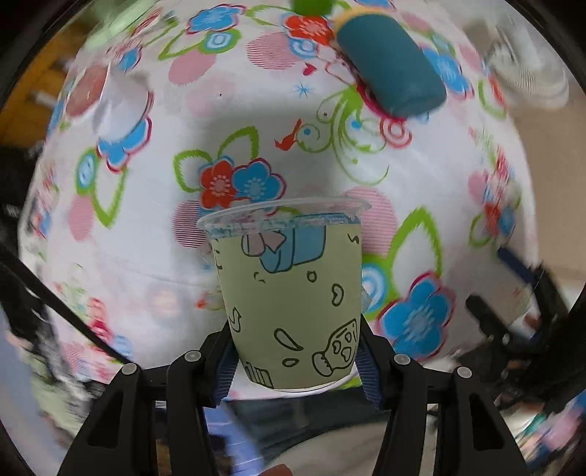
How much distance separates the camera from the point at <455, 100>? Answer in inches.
6.0in from the camera.
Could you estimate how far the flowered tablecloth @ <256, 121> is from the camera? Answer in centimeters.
Roughly 15.5cm.
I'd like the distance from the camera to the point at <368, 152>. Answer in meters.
0.159m.
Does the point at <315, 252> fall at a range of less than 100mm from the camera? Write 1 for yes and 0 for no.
1
